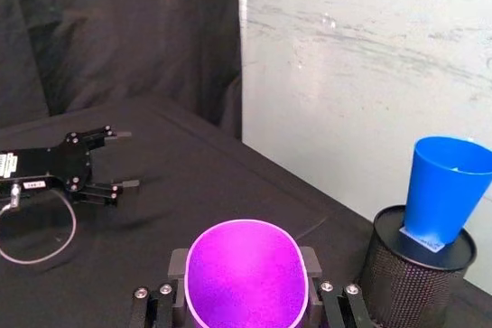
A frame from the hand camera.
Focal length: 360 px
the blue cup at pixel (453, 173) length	9.2 cm
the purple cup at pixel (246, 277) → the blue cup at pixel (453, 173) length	19.9 cm
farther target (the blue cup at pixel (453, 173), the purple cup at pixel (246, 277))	The blue cup
